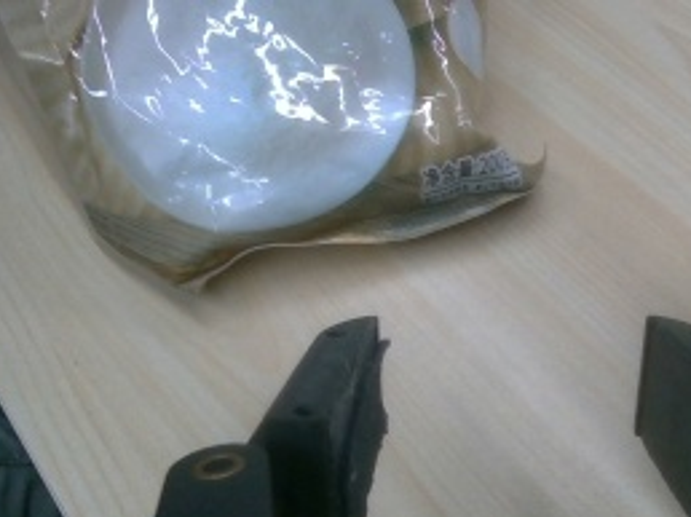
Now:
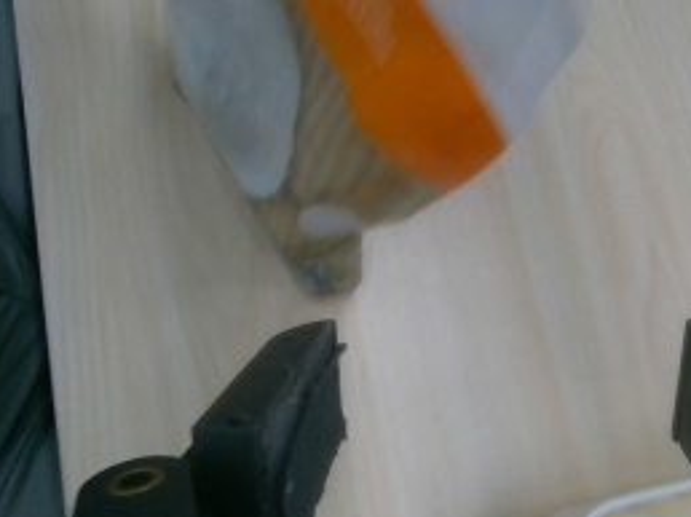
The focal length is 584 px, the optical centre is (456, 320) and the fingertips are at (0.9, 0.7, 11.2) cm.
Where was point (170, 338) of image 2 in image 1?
[177, 384]
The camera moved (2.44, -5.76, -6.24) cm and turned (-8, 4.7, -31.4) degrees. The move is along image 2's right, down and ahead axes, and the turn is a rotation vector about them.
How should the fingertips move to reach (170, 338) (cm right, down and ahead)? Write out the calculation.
Match in image 1: (177, 384)
Lens distortion: small
Without the rotation = (177, 384) rotated by (8, -4.7, 31.4) degrees = (144, 130)
Parallax in y = 130 - 338 = -208 px
Pixels from centre = 130 - 320 = -190 px
Depth = (focal length * move down - pixels from centre * move ahead) / parallax = (584 * (-5.76) - (-190) * (-6.24)) / (-208) = (-3363.84 - 1185.6) / (-208) = -4549.44 / (-208) = 21.9 cm
Right of the camera = (x - centre x) * depth / focal length = (170 - 456) * 21.9 / 584 = -10.7 cm
Down from the camera = (y - centre y) * depth / focal length = (338 - 320) * 21.9 / 584 = 0.7 cm
Offset = (right, down, depth) - fingertips = (-10.7, 0.7, 21.9) - (0.9, 0.7, 11.2) = (-11.6, 0.0, 10.7) cm
Between the fingers? no
